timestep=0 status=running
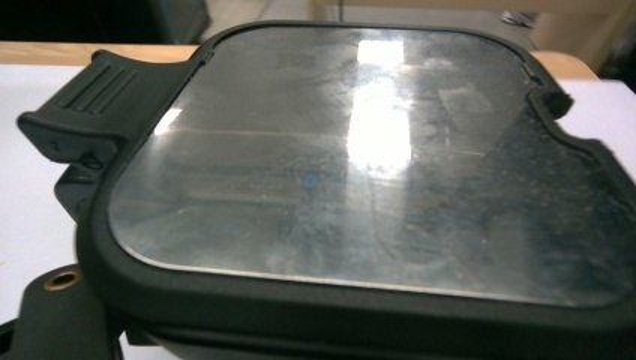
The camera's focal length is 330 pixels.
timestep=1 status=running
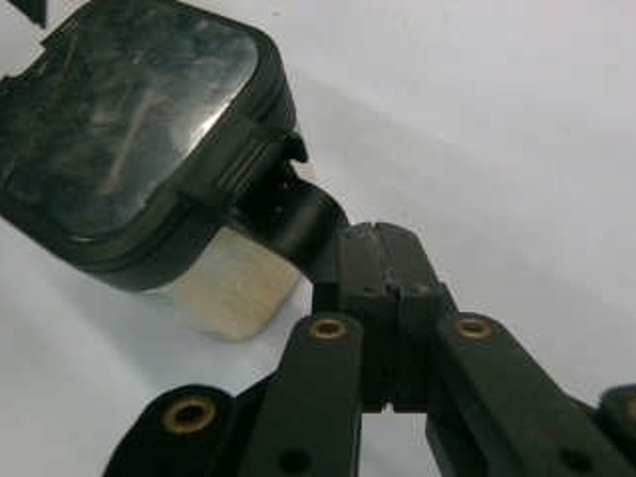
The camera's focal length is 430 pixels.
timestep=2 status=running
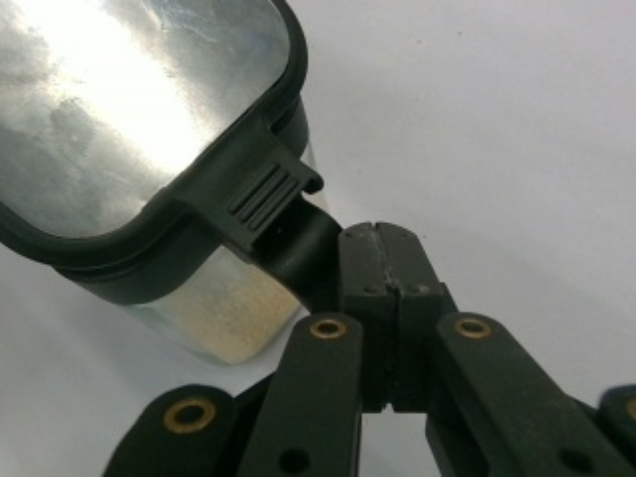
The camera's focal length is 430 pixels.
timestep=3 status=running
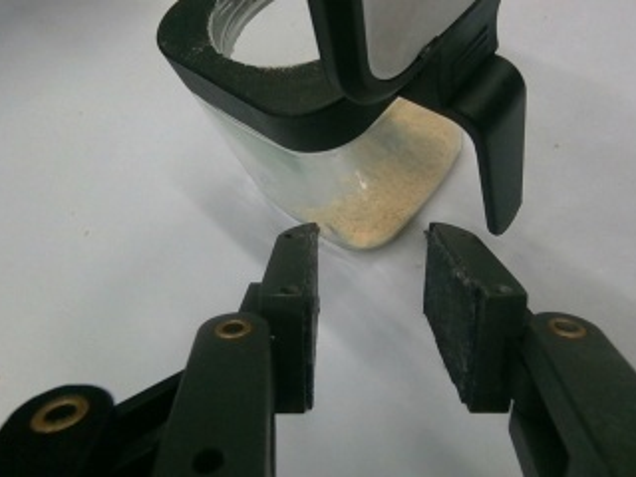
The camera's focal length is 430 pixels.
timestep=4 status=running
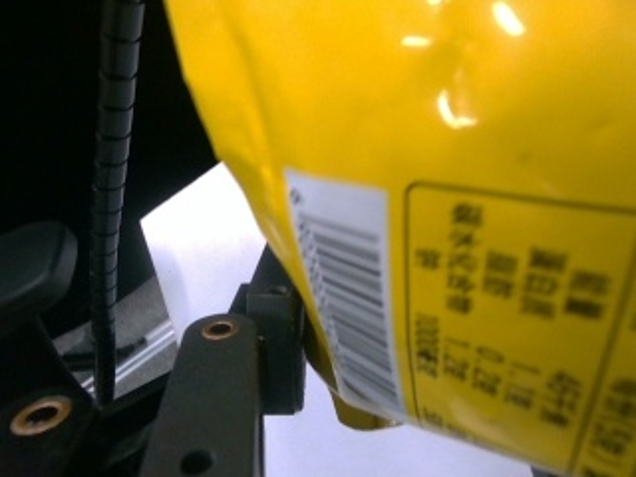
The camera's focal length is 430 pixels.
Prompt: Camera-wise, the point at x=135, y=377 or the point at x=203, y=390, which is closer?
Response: the point at x=203, y=390

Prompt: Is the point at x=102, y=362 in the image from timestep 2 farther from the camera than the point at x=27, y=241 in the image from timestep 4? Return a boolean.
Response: false

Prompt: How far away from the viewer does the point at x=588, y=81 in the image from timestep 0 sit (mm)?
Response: approximately 248 millimetres

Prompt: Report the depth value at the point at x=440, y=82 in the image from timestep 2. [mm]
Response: approximately 207 millimetres

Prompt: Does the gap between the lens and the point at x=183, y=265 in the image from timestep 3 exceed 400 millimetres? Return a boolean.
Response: false

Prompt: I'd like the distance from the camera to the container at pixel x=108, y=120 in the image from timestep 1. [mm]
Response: approximately 112 millimetres

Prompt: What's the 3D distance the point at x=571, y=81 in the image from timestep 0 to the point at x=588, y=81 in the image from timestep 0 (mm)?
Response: approximately 12 millimetres

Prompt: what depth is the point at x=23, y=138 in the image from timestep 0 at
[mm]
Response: approximately 227 millimetres

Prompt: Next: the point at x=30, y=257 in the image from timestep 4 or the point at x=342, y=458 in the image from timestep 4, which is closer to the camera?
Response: the point at x=342, y=458 in the image from timestep 4

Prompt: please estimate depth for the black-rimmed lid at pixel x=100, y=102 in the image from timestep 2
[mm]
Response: approximately 97 millimetres

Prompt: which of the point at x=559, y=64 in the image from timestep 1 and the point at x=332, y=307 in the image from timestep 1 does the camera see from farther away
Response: the point at x=559, y=64 in the image from timestep 1

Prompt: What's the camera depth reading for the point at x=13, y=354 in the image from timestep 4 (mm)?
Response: approximately 291 millimetres

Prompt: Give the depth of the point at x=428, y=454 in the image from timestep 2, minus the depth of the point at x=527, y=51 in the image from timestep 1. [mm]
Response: -68 millimetres

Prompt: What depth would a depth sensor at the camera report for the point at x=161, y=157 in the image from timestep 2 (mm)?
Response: approximately 94 millimetres

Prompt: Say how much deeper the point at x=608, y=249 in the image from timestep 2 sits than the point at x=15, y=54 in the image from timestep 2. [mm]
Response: approximately 56 millimetres

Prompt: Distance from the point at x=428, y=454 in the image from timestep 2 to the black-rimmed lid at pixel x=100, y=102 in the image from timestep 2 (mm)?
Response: approximately 135 millimetres

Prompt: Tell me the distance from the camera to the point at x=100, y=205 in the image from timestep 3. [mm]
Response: approximately 224 millimetres

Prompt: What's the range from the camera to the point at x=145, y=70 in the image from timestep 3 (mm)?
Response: approximately 266 millimetres

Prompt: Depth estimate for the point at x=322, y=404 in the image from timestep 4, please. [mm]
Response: approximately 222 millimetres

